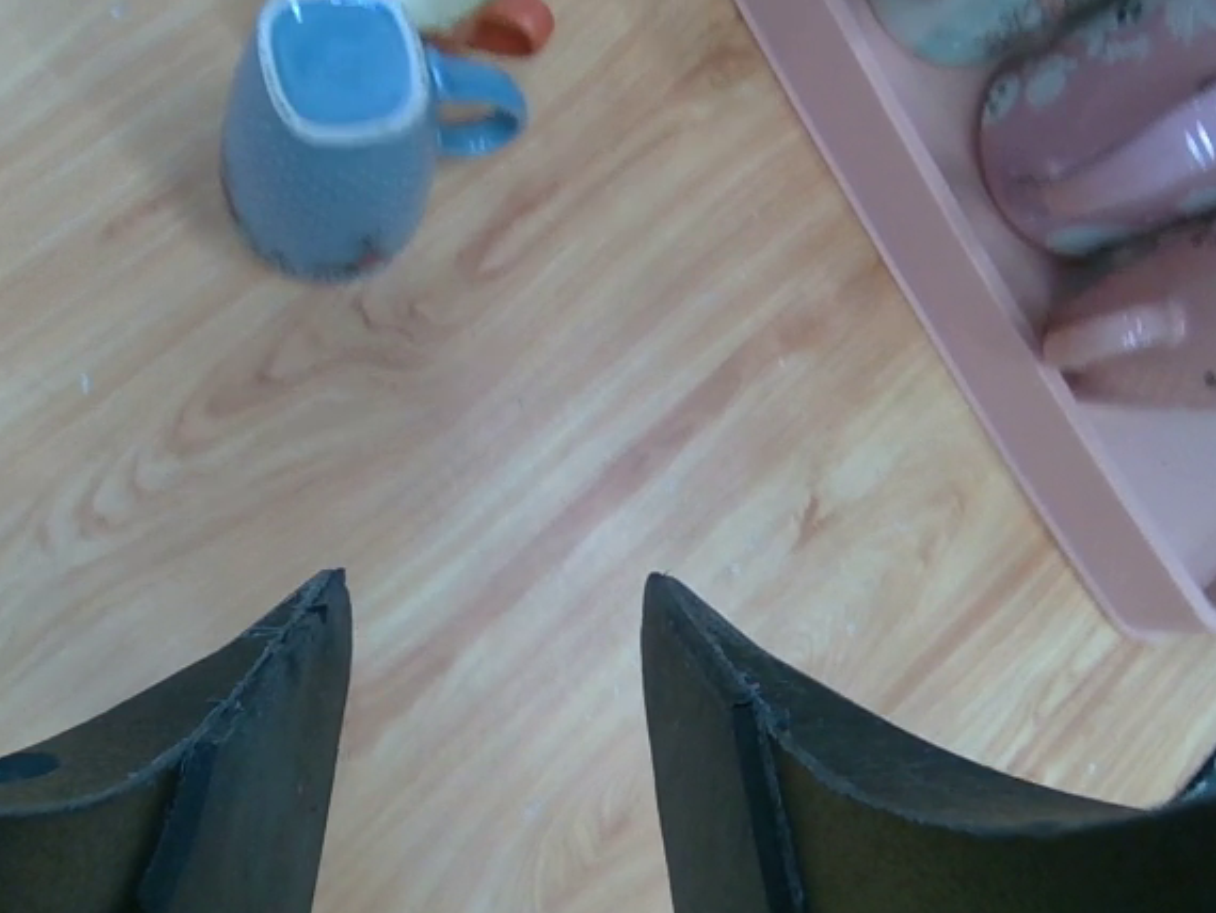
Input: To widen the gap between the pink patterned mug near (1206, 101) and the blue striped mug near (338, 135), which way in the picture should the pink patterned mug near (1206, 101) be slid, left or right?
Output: right
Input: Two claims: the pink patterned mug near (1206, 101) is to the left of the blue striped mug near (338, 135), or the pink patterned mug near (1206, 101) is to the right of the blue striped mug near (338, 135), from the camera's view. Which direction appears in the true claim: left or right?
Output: right
